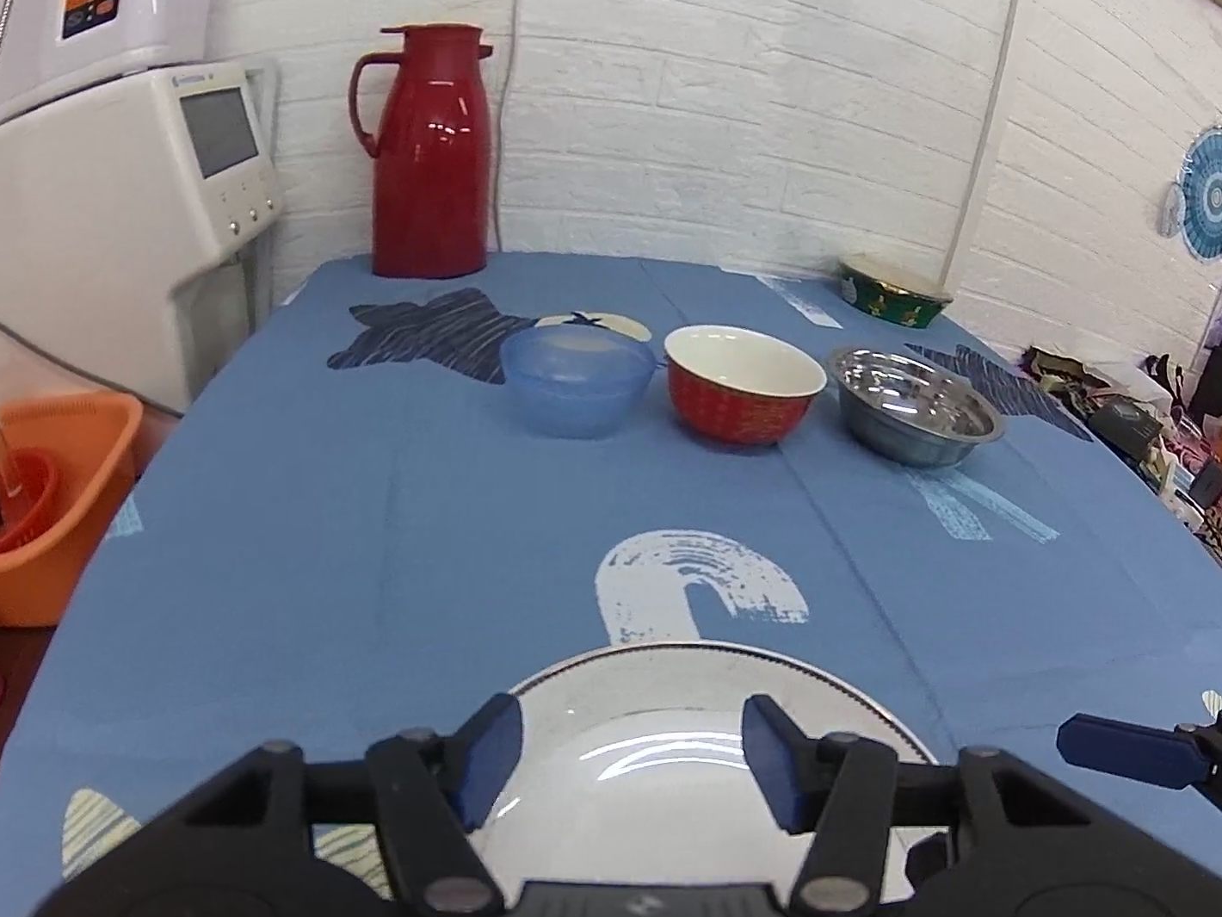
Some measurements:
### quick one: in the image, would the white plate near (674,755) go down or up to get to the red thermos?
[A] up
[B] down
[A]

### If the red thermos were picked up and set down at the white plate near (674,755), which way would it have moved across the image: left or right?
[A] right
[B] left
[A]

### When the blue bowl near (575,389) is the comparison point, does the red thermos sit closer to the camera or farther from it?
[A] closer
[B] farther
[B]

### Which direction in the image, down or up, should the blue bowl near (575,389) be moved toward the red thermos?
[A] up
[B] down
[A]

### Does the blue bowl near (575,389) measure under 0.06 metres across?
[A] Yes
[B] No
[B]

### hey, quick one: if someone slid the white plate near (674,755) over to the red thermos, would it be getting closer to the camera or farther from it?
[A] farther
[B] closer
[A]

